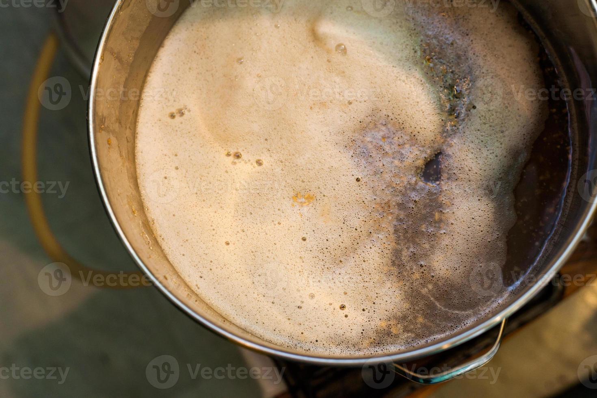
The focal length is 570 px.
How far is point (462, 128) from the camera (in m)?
0.467
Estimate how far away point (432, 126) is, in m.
0.466
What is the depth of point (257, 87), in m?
0.467
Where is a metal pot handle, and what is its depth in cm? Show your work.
Location: (452, 370)
Opposite edges: (408, 379), (499, 347)
Span in pixels = √((499 - 408)² + (379 - 347)²) = 96 px
Real span ≈ 8.0 cm
Depth = focal length · real span / span in pixels = 570 · 8.0 / 96 = 47.5 cm
